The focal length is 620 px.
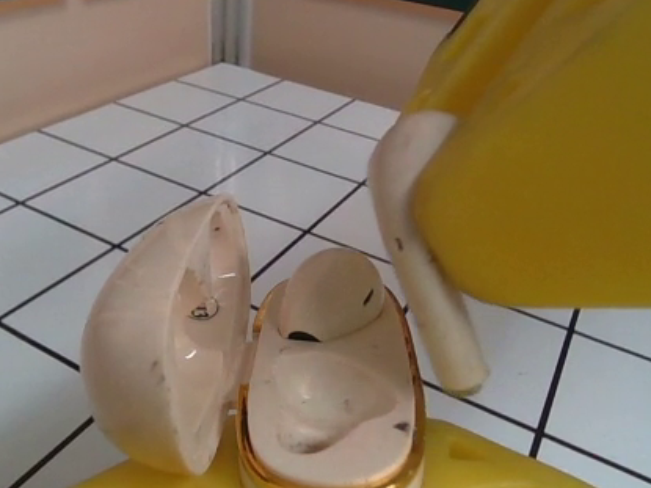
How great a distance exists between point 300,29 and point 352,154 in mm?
289

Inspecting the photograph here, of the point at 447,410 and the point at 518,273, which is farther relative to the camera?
the point at 447,410

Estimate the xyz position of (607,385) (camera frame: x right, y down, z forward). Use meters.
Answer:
(0.167, 0.084, 0.370)

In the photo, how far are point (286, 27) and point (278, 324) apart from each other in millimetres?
793

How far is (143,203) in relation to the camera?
19.39 inches

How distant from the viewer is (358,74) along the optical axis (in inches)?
31.38

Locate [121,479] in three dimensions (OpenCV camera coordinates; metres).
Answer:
(-0.023, 0.026, 0.070)

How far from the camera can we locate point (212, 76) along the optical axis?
30.04 inches

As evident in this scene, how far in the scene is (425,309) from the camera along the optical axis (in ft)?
0.22

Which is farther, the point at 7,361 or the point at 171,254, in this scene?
the point at 7,361

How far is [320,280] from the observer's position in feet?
0.29

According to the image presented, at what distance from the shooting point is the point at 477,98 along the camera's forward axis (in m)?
0.08

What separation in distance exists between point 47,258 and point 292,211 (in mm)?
187

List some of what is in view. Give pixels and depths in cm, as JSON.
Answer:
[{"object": "pinkish-beige charging case", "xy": [325, 432], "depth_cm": 7.2}]

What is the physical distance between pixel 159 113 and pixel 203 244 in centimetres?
60.0

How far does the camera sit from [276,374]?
78 mm

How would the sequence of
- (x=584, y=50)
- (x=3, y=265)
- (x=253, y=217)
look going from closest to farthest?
(x=584, y=50) → (x=3, y=265) → (x=253, y=217)

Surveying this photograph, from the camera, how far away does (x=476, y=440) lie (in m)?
0.08
